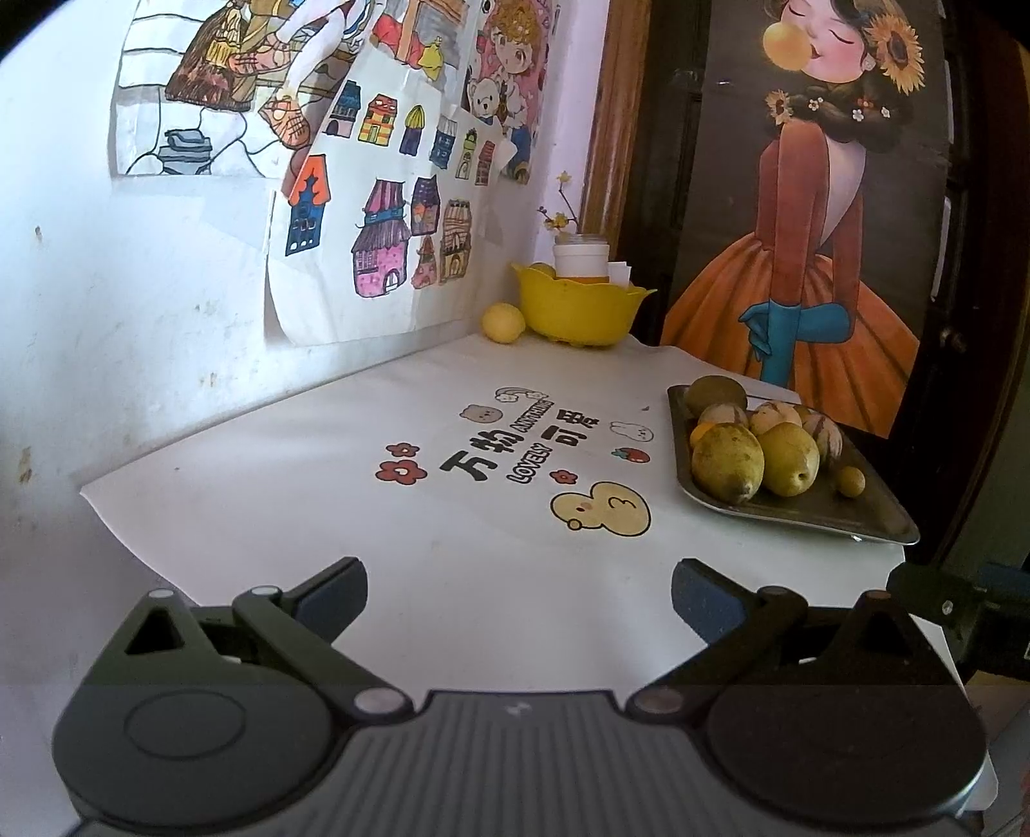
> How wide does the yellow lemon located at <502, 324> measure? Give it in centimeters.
roughly 5.7 centimeters
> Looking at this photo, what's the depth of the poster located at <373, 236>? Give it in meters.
Looks like 0.385 meters.
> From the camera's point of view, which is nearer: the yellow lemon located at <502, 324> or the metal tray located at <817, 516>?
It's the metal tray.
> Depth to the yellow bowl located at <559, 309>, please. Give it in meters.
The yellow bowl located at <559, 309> sits about 0.636 meters away.
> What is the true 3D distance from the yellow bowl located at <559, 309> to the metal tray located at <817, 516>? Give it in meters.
About 0.452 meters.
